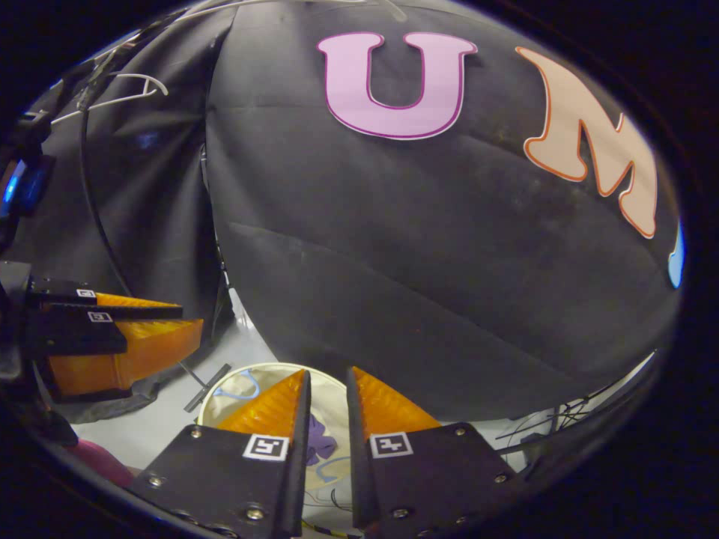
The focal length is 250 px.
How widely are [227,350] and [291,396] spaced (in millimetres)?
1085

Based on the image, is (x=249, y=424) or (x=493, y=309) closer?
(x=249, y=424)

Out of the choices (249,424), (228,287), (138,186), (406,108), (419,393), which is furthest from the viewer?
(228,287)

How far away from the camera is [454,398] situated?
59.3 centimetres

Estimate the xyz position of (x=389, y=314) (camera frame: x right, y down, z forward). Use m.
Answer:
(0.072, 0.117, 0.539)

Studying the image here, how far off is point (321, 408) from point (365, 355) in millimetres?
215

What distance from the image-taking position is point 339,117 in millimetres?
347

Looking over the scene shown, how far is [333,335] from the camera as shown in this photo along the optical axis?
667 mm

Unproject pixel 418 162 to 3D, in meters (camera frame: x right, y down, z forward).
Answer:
(0.101, -0.197, 0.346)

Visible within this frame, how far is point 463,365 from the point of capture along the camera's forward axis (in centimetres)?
51.5

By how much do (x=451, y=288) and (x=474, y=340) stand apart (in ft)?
0.52

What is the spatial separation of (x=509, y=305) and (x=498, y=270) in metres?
0.09

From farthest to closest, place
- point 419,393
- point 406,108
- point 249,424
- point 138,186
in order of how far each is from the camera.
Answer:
1. point 419,393
2. point 138,186
3. point 406,108
4. point 249,424

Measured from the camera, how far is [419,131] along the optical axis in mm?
313

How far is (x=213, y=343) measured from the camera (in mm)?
917

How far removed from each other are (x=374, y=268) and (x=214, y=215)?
52.3cm

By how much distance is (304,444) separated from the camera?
64mm

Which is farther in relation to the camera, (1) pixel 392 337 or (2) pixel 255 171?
(1) pixel 392 337

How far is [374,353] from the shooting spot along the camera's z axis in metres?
0.63

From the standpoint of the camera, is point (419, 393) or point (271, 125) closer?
point (271, 125)

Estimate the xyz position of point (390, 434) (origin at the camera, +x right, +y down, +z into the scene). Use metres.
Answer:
(0.014, 0.065, 0.064)

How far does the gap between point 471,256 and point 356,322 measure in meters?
0.34

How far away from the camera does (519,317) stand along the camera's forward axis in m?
0.39
